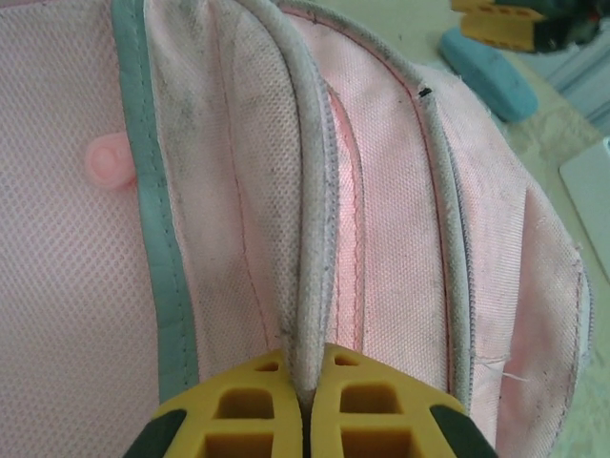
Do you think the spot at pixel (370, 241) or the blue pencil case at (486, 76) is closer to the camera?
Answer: The spot at pixel (370, 241) is closest.
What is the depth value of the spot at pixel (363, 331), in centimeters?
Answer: 10.9 cm, roughly.
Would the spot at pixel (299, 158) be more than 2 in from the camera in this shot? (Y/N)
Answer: Y.
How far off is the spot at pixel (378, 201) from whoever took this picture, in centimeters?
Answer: Estimated at 11.8 cm.
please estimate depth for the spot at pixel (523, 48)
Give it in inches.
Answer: It's about 11.7 in away.
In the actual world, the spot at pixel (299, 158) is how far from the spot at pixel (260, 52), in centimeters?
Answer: approx 3.0 cm
